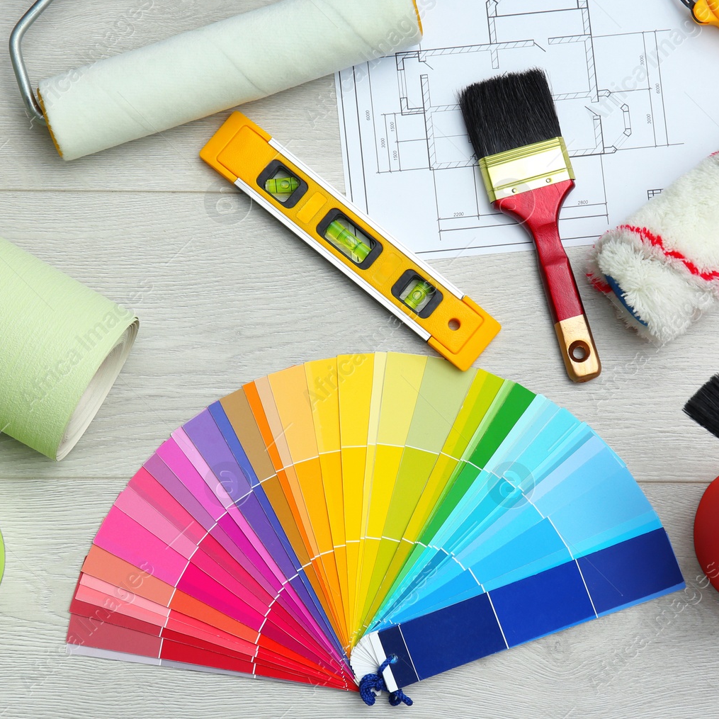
[request] What's the range from the camera to pixel [466, 565], in centimetres? Return JSON.
[reply] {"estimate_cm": 63.8}
[request] Range to the yellow spirit level at [350, 241], in centimetres? Return JSON.
[reply] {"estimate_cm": 65.4}
[request] Tell me the distance from the viewpoint to the paint brush with red handle at [533, 192]. [centimetres] Return JSON.
[reply] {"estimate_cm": 65.2}
[request] Quick one: depth of the color palette fan at [367, 530], in centimetres? Return JSON.
[reply] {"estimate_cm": 63.9}
[request] Let me know whether pixel [108, 252] is farther from the camera than 100 cm. Return JSON.
[reply] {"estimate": false}
[request] Range to pixel [407, 340], in centimetres? Return JSON.
[reply] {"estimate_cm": 65.5}
[request] is pixel [502, 10] closer than 40 cm to the camera
Return JSON.
[reply] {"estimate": false}
[request] Using depth, how far is the paint brush with red handle at [533, 192] from the yellow spirit level at [350, 241], in centimetres? Return JSON.
[reply] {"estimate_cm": 12.6}
